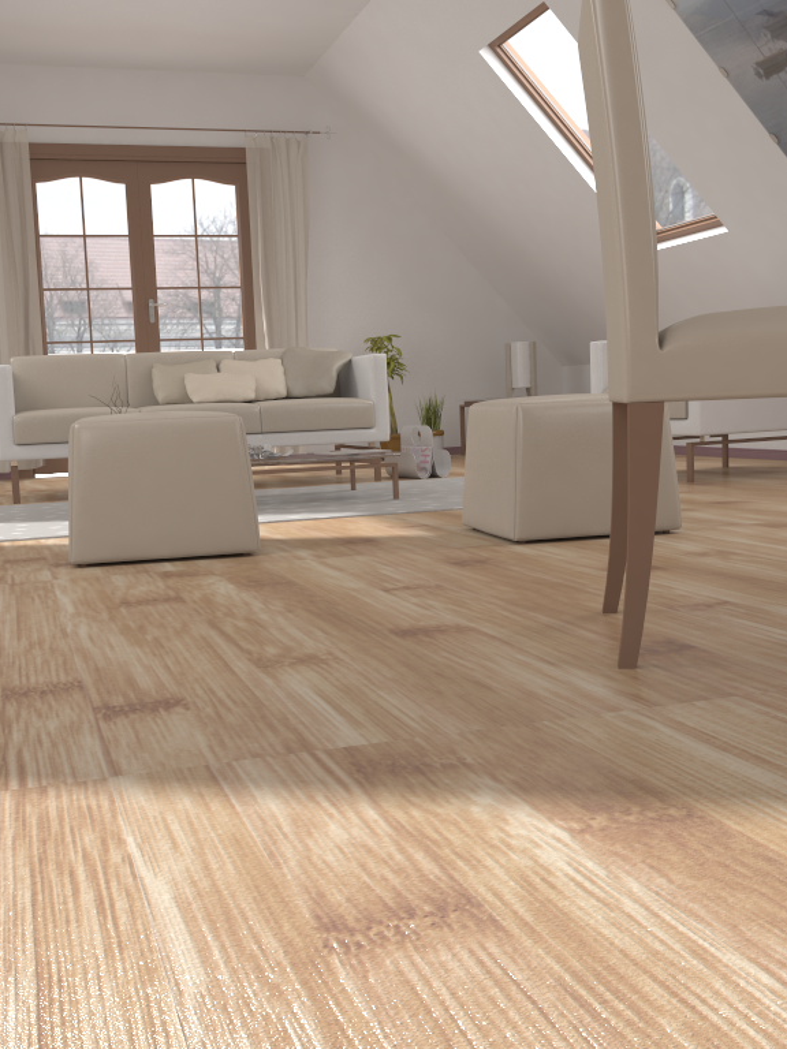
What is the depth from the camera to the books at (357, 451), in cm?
509.1
